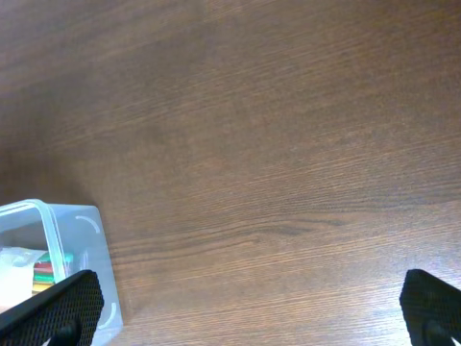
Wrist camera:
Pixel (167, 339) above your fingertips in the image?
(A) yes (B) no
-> (B)
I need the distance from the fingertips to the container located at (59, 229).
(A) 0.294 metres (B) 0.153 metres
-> (A)
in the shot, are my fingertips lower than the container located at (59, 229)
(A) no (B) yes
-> (B)
